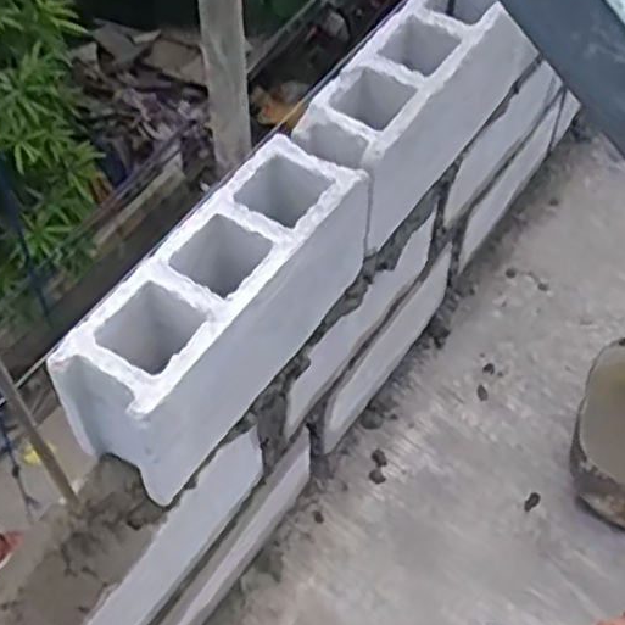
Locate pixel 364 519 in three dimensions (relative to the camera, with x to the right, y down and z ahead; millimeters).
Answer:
(84, 331, 1355)

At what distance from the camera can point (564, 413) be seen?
4.796 ft

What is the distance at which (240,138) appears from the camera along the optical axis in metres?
1.07

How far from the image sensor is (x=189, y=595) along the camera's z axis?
1.11 m

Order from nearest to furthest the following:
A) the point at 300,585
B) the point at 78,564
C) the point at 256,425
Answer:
the point at 78,564
the point at 256,425
the point at 300,585

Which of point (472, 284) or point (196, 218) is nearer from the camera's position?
point (196, 218)

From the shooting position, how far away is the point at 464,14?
109.9cm

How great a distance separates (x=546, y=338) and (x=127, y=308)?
0.95 metres

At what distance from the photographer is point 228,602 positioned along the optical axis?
4.194ft

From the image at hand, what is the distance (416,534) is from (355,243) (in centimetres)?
55.3

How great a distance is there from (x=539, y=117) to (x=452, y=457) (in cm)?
62.4

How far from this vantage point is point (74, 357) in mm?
788

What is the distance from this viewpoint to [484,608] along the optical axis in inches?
50.03

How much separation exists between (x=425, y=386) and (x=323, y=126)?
0.64 meters

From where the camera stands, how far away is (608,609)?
1267 millimetres

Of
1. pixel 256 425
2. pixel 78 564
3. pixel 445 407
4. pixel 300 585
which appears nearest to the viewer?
pixel 78 564

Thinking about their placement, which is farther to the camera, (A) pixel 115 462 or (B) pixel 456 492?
(B) pixel 456 492

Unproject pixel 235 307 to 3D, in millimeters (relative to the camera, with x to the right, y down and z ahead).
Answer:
(-75, -5, 832)

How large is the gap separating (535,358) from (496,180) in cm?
32.5

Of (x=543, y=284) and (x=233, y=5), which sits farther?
(x=543, y=284)

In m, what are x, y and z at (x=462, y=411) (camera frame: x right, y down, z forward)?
(0.258, 0.170, 1.467)

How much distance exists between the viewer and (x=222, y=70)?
1.00 metres

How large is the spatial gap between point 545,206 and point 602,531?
684 millimetres
